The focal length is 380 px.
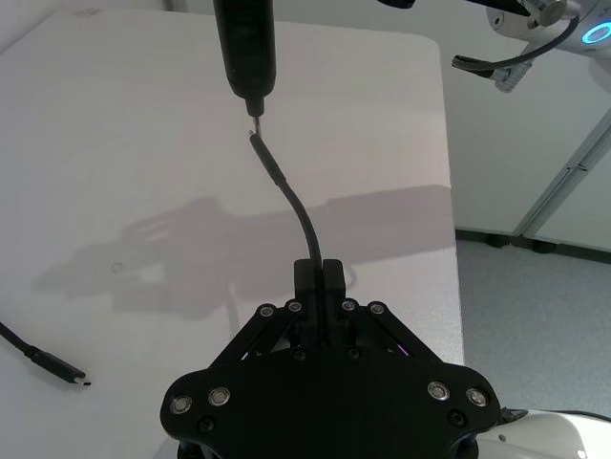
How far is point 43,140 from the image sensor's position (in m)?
0.333

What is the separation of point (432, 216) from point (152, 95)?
0.295 m

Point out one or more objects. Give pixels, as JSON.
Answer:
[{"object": "cable", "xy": [297, 208]}]

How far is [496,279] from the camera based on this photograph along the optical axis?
4.079 ft

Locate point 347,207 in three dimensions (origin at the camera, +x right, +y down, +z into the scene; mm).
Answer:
(34, -19, 298)

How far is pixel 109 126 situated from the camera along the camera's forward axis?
34.6 centimetres

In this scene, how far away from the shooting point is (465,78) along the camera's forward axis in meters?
0.840

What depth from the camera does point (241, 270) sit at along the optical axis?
260 millimetres

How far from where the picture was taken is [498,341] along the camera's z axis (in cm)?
111.3

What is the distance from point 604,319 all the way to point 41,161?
4.857ft

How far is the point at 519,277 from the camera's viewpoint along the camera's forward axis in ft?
4.102

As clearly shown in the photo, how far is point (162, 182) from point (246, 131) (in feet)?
0.300

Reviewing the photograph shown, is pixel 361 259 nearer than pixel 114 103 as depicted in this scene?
Yes

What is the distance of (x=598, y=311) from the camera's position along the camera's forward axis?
3.881 feet

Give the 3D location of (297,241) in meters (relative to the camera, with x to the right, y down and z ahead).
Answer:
(-0.005, 0.008, 0.277)

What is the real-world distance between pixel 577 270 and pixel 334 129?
1.313m

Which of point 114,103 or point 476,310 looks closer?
point 114,103

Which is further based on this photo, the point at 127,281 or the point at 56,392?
the point at 127,281
